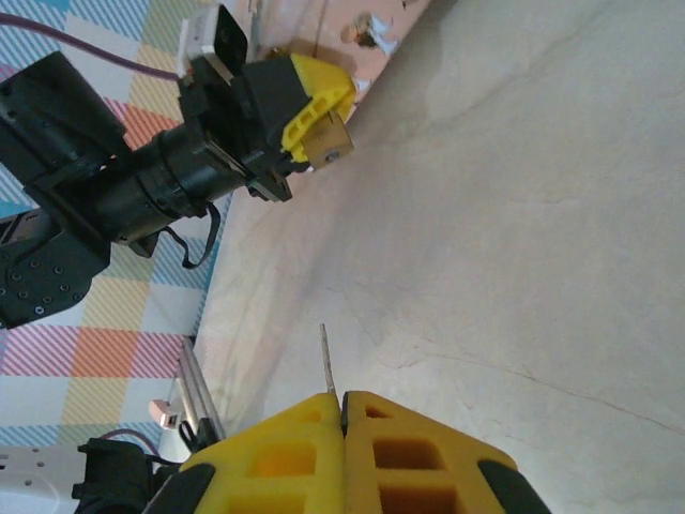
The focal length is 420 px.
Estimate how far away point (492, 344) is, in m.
0.205
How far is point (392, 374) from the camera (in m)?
0.263
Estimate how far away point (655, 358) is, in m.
0.147
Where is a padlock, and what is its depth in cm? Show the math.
Location: (328, 139)
Opposite edges: (304, 150), (346, 128)
Size in the image = √((346 - 304)² + (150 - 128)²) = 47 px
Physical size ≈ 3.0 cm
Depth = focal length × physical size / size in the image = 420 × 3.0 / 47 = 26.8 cm
